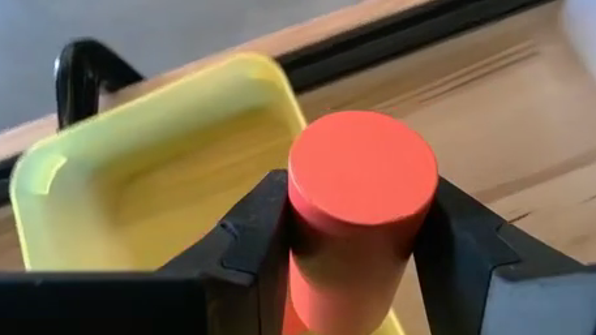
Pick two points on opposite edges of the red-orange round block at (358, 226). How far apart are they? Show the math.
Physical size ≈ 2.5 cm
Edges: (296, 226), (420, 226)
Apparent size = 420 - 296 = 124 px
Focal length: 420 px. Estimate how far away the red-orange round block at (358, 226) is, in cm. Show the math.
Distance from the camera = focal length * physical size / apparent size = 420 * 2.5 / 124 = 8.5 cm
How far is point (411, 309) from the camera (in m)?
0.210
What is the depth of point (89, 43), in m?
0.247
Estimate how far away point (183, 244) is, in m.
0.229
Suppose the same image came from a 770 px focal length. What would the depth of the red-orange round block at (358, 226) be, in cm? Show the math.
Distance from the camera = focal length * physical size / apparent size = 770 * 2.5 / 124 = 15.5 cm
